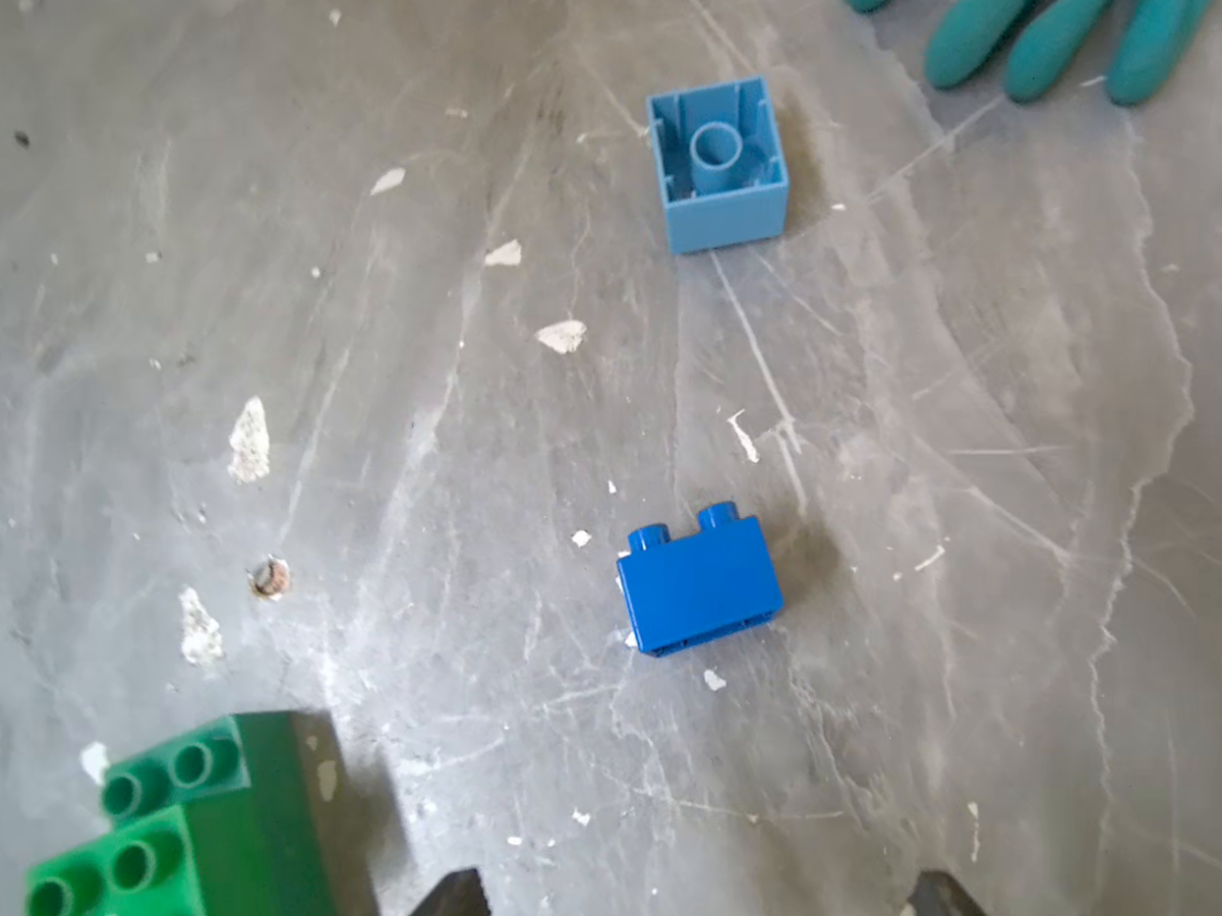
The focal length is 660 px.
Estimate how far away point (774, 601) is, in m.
0.142
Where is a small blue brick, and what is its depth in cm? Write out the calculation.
Position in the image: (699, 583)
Endpoints: (626, 599), (769, 555)
Span in the image = √((769 − 626)² + (599 − 555)²) = 150 px
Actual span ≈ 3.2 cm
Depth = focal length × actual span ÷ span in the image = 660 × 3.2 ÷ 150 = 14.1 cm
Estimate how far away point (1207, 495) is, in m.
0.174
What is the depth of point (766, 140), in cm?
17.6
